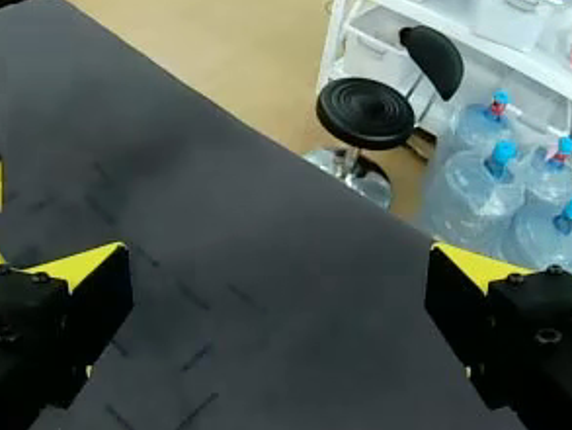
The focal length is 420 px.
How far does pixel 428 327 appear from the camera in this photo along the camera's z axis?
378mm

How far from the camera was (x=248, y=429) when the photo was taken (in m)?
0.305

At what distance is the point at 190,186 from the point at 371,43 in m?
1.261

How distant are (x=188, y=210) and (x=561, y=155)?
3.699 ft

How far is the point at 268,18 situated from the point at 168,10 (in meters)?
0.602

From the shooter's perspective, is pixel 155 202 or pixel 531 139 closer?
pixel 155 202

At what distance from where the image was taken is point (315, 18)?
7.448 feet

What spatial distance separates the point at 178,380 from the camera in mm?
322

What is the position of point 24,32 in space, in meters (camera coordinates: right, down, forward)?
(-0.479, -0.295, 0.582)

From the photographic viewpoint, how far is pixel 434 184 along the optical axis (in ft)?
3.867

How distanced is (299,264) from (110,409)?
226mm

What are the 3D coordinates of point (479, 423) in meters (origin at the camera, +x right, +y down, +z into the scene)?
(0.169, 0.205, 0.318)

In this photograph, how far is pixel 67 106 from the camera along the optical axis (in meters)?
0.492

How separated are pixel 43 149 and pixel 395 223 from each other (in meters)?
0.425

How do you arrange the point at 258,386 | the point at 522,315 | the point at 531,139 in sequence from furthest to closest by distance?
1. the point at 531,139
2. the point at 258,386
3. the point at 522,315

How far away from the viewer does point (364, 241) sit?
43.3cm

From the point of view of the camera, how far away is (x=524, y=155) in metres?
1.097

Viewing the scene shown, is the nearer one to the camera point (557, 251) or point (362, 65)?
point (557, 251)

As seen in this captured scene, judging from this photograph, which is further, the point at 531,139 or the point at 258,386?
the point at 531,139

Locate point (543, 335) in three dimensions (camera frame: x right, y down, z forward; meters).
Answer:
(0.048, 0.027, 0.067)

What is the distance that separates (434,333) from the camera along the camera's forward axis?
1.232ft

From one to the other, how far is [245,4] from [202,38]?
0.485 m

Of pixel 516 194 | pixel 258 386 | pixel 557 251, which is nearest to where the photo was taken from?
pixel 258 386
